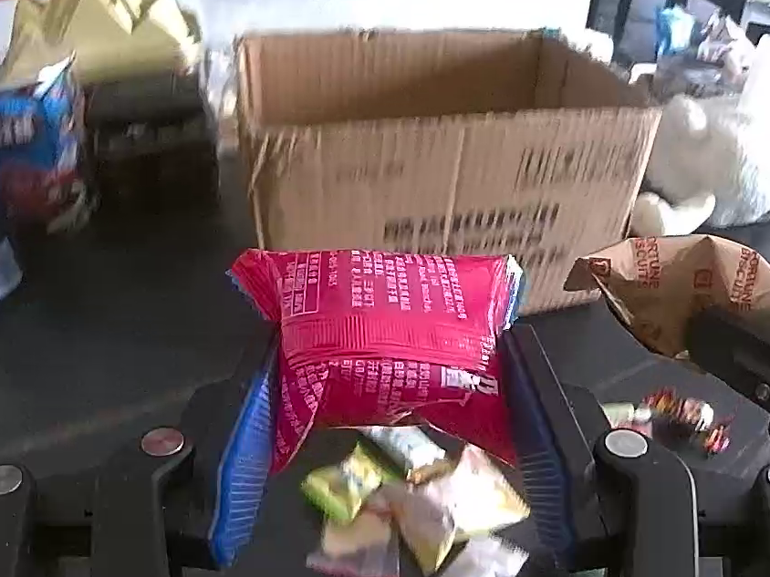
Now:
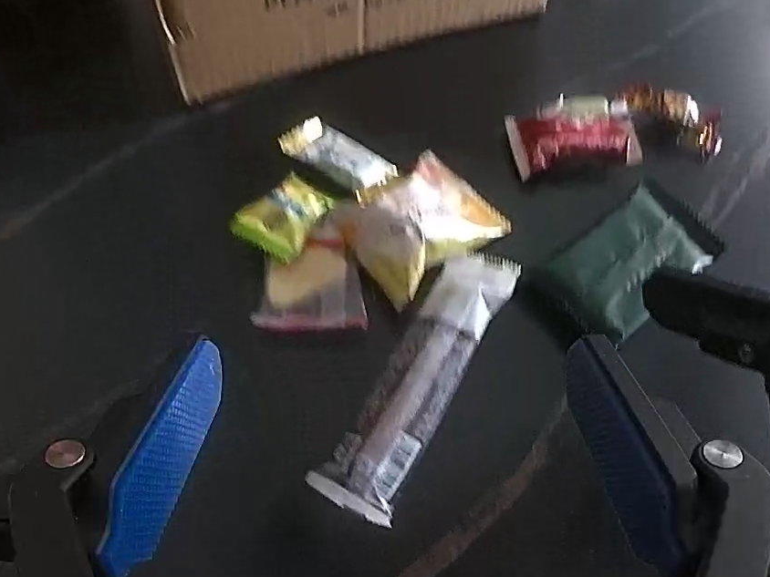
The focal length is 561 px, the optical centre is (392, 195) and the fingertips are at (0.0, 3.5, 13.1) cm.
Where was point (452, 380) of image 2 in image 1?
out of view
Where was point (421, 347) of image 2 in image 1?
out of view
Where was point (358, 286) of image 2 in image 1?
[396, 550]
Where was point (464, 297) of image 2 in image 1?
[479, 573]
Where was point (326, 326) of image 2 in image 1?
out of view
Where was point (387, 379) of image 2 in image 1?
out of view
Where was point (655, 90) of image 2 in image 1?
[678, 397]
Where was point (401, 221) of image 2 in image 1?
[440, 511]
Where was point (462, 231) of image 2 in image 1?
[487, 520]
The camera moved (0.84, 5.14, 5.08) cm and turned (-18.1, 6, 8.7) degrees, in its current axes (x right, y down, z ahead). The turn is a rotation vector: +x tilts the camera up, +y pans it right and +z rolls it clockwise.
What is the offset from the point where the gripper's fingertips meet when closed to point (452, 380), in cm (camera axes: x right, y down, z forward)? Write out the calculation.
Same point in image 1: out of view, so can't triangulate
Depth ≈ 18.7 cm
Right of the camera ≈ 2.1 cm
Down from the camera ≈ 6.4 cm
From the fingertips = (right, down, depth) - fingertips = (2.1, 6.4, 18.7) - (0.0, 3.5, 13.1) = (2.1, 2.9, 5.6) cm
Is that point where the fingertips would close? no
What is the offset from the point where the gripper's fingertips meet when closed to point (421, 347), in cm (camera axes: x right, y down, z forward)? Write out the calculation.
Same point in image 1: out of view, so can't triangulate
Depth ≈ 19.1 cm
Right of the camera = (x - centre x) · depth / focal length = (421 - 392) · 19.1 / 561 = 1.0 cm
Down from the camera = (y - centre y) · depth / focal length = (347 - 195) · 19.1 / 561 = 5.2 cm
From the fingertips = (right, down, depth) - fingertips = (1.0, 5.2, 19.1) - (0.0, 3.5, 13.1) = (1.0, 1.7, 6.0) cm
Is that point where the fingertips would close? no
